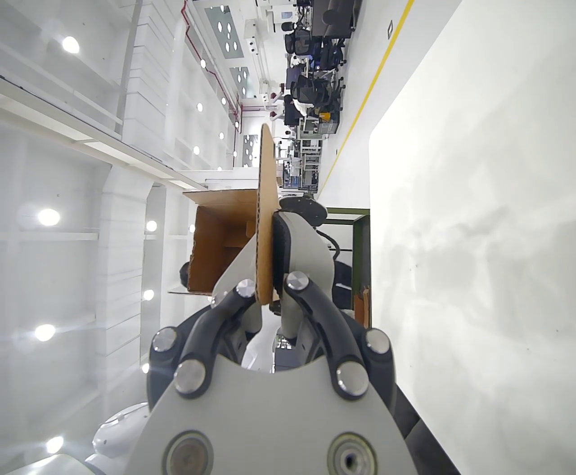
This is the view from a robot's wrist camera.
Prompt: What's nearer the camera in this picture, pixel (503, 348) or pixel (129, 175)? Format: JSON
Response: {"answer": "pixel (503, 348)"}

Prompt: Estimate the camera's range to pixel (397, 20). Measure in metres. No need to be exact. Format: JSON
Response: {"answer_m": 1.5}

Prompt: How far is pixel (434, 162) from me, looking through this camera? Measure in metres. No need to be exact. Format: JSON
Response: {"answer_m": 0.3}

Prompt: Please determine how far apart pixel (502, 242) and pixel (503, 348) are. Measure in metres. No need to be exact. Format: JSON
Response: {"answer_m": 0.1}

